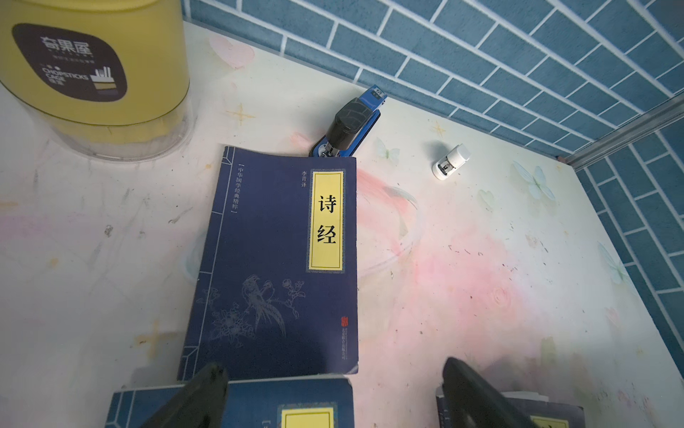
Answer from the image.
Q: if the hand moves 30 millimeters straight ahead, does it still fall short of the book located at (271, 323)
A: Yes.
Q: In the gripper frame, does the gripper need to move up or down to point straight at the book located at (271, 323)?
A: Move down.
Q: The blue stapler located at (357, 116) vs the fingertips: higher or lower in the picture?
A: The blue stapler located at (357, 116) is higher in the picture.
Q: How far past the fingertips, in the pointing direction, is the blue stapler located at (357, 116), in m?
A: About 0.206 meters.
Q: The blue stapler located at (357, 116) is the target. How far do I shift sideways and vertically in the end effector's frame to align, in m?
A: Shift 0.024 meters right and 0.073 meters up.
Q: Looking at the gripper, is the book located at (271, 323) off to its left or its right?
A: From what I can see, left.
